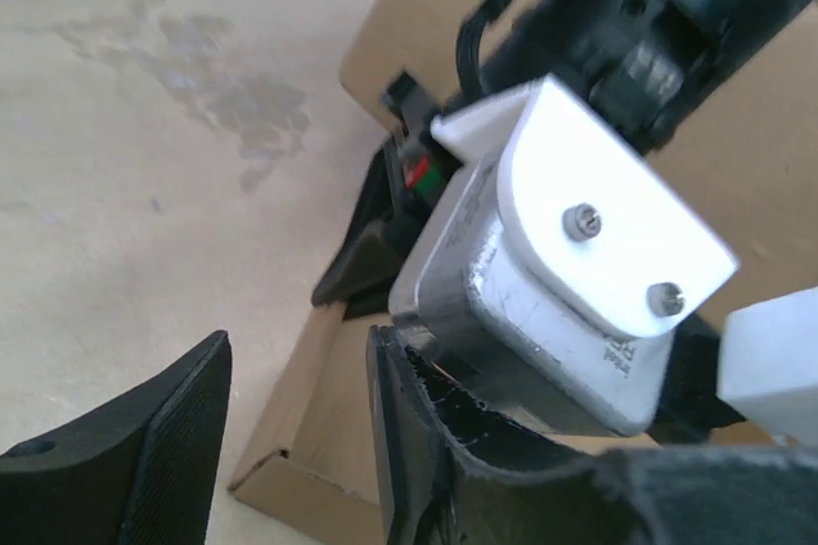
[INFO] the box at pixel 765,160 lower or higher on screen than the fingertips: higher
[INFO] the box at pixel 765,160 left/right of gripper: right
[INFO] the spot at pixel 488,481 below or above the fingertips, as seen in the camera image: below
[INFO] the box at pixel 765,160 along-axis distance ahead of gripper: 156 mm
